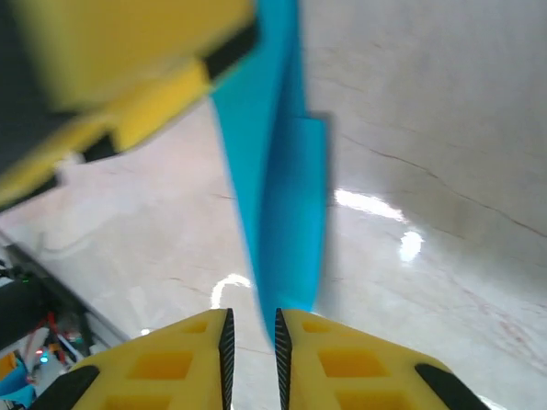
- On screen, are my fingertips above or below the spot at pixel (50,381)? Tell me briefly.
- In the image, the fingertips are above the spot at pixel (50,381).
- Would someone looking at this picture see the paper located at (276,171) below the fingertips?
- No.
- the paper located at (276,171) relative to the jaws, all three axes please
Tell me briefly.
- You'd move 8 mm right, 20 mm up and 54 mm forward.
